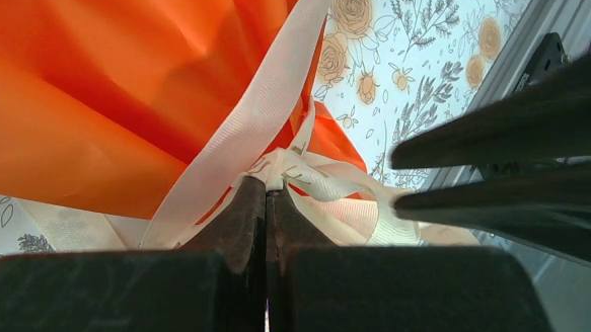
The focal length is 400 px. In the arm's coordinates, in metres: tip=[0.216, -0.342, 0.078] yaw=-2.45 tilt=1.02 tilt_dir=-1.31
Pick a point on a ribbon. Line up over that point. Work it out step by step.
Ribbon: at (267, 96)
Going straight down, the gripper lands at: (266, 182)
Gap right in the picture ≈ -0.006 m
Gap up in the picture ≈ 0.031 m
Picture right, in the arm's axes = (cos(yaw), sin(yaw)) = (cos(-2.45), sin(-2.45)) = (-0.770, -0.638)
Picture up, in the arm's axes = (-sin(yaw), cos(yaw)) = (0.638, -0.770)
Move = gap right * picture right + gap up * picture up = -0.006 * (-0.770, -0.638) + 0.031 * (0.638, -0.770) = (0.024, -0.020) m
New position = tip + move = (0.216, -0.342) + (0.024, -0.020) = (0.240, -0.362) m
Length of the move = sqrt(0.024^2 + (-0.020)^2) = 0.031 m
Lined up before the move (within 0.02 m)? 0.031 >= 0.02, so no
